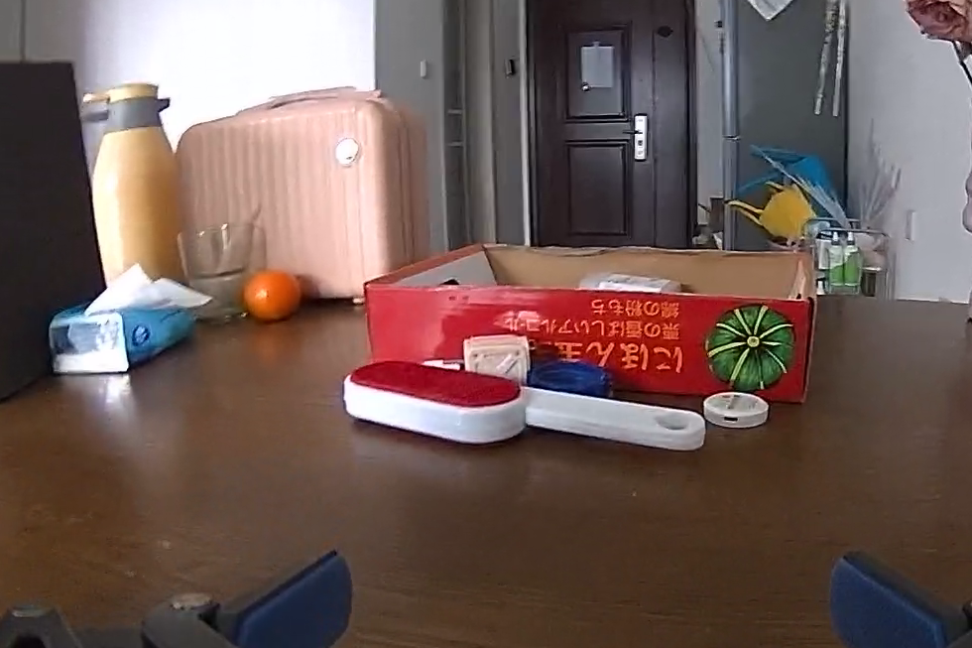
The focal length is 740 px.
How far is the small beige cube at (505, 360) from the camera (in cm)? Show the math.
Actual span ≈ 4.4 cm
Opposite edges: (463, 358), (530, 362)
Apparent span = sqrt((530 - 463)^2 + (362 - 358)^2) = 67 px
Distance = focal length * actual span / apparent span = 740 * 4.4 / 67 = 48.6 cm
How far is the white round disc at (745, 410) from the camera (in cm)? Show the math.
Actual span ≈ 4.2 cm
Opposite edges: (702, 410), (769, 410)
Apparent span = 769 - 702 = 67 px
Distance = focal length * actual span / apparent span = 740 * 4.2 / 67 = 46.4 cm
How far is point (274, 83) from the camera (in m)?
2.897
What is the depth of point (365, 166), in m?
0.766
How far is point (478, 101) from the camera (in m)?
4.248
